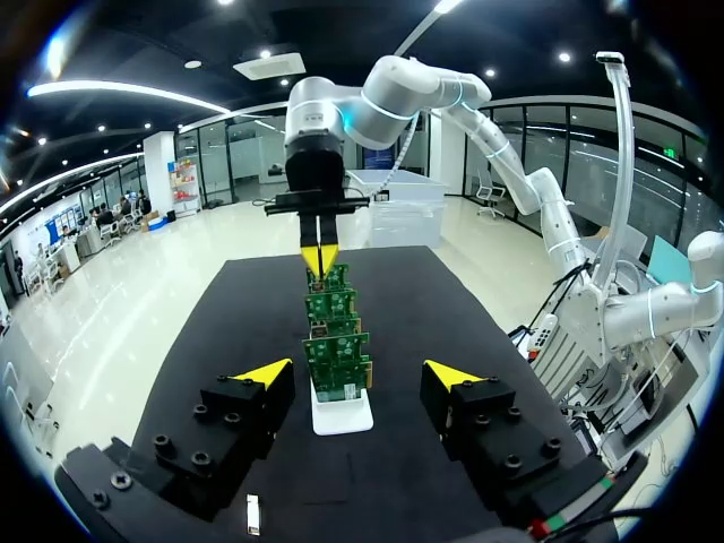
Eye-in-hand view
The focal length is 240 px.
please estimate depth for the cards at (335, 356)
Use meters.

0.232 m

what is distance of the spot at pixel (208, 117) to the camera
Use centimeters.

386.2 cm

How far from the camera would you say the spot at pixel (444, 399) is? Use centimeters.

7.7 cm

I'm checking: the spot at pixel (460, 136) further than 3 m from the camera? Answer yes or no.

yes

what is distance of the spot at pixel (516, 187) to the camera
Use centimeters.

60.7 cm

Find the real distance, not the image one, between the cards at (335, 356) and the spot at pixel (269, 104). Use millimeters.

5957 mm

